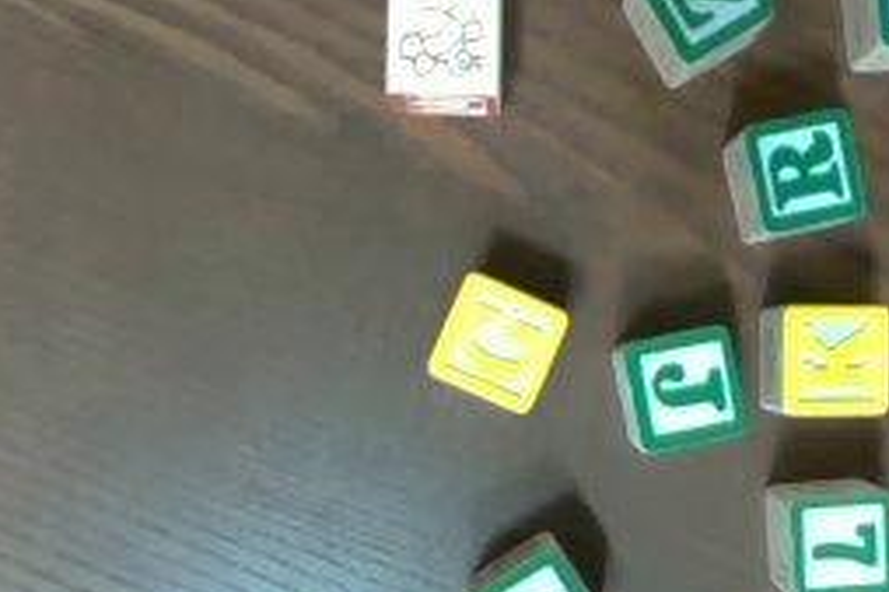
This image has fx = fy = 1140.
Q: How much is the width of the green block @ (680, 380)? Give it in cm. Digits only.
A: 3.3
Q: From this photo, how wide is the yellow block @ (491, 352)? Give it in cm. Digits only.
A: 3.1
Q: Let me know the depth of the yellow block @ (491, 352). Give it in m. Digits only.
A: 0.306
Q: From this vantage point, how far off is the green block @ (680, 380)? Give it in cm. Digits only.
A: 31.0
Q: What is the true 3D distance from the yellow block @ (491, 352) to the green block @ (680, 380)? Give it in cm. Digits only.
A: 5.2
